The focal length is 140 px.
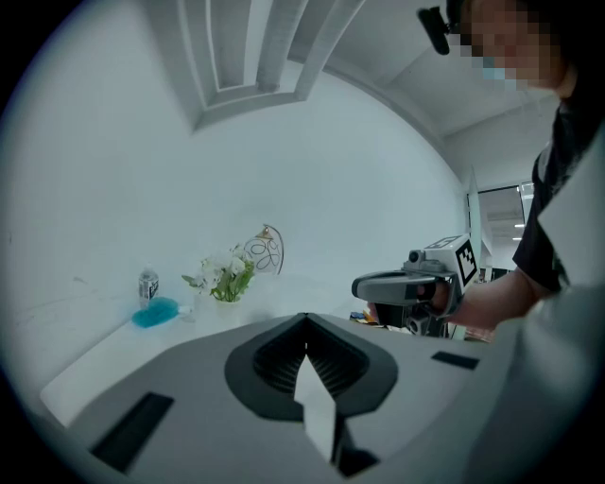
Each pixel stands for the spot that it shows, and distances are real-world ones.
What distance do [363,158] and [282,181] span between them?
0.552 m

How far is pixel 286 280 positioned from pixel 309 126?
2.747 feet

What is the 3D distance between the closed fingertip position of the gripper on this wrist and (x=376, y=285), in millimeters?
89

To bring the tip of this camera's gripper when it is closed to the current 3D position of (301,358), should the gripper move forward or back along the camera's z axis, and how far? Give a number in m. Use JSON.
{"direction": "back", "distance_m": 0.019}

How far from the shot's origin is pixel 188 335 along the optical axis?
0.377 metres

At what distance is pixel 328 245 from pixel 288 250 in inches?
7.90

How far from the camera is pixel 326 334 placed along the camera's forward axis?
3.12 inches

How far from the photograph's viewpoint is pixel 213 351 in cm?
5.1

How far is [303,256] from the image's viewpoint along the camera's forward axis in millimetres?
658

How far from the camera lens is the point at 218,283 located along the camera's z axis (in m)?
0.227

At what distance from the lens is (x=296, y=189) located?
64.9 centimetres

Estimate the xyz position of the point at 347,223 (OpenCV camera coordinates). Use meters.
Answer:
(0.233, -0.101, 0.731)

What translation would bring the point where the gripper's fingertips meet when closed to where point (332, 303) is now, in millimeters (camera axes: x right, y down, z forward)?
(144, 269, 596)

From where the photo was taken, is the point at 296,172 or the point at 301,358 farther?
the point at 296,172

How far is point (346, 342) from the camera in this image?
64 millimetres

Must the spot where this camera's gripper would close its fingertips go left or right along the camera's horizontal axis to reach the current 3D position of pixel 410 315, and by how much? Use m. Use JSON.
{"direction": "right", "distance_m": 0.152}

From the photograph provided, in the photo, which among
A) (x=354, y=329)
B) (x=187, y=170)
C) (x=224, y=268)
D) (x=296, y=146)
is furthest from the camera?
(x=296, y=146)

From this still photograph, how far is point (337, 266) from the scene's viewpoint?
0.715 m

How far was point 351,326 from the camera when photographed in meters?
0.084

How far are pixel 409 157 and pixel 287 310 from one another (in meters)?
1.484

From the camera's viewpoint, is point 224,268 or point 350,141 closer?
point 224,268

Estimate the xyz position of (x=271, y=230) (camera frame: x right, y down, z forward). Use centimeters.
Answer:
(-11.7, -4.6, 52.1)

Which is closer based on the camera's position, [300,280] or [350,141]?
[300,280]

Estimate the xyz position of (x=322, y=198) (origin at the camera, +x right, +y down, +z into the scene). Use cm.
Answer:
(9.7, -22.2, 68.9)

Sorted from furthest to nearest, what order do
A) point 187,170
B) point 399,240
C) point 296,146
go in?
point 399,240
point 296,146
point 187,170

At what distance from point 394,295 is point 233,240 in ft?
1.912

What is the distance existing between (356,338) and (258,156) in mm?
740
